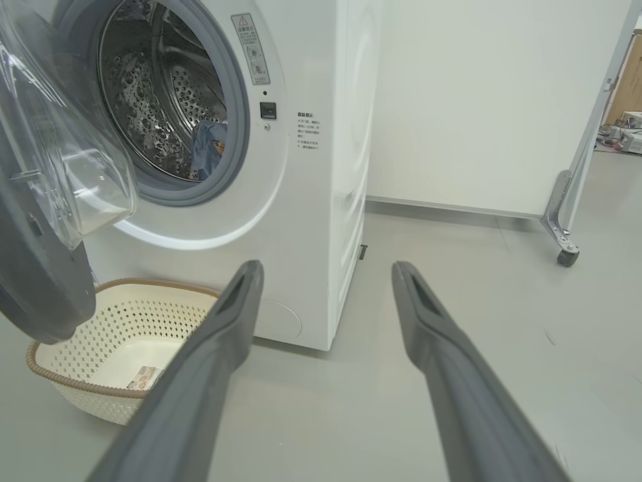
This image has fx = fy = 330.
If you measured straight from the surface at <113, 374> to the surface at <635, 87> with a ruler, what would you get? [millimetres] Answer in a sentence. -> A string stretched from the surface at <113, 374> to the surface at <635, 87> would measure 3496 millimetres.
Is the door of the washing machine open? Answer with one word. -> Yes
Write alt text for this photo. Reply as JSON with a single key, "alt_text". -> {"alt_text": "A view between two gripper fingers of a white front-loading washing machine with its door open, a cream basket on the floor beside it, and a white panel on a wheeled stand behind."}
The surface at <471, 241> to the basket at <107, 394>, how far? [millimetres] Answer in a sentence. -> As the crow flies, the surface at <471, 241> to the basket at <107, 394> is 1062 millimetres.
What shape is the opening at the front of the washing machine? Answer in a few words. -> Round, like a circle
